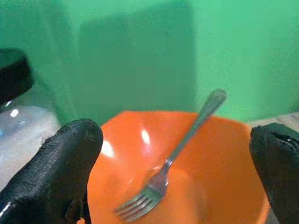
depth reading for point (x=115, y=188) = 26 centimetres
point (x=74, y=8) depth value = 26 centimetres
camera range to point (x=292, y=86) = 38 centimetres
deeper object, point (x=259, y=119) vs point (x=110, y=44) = point (x=259, y=119)
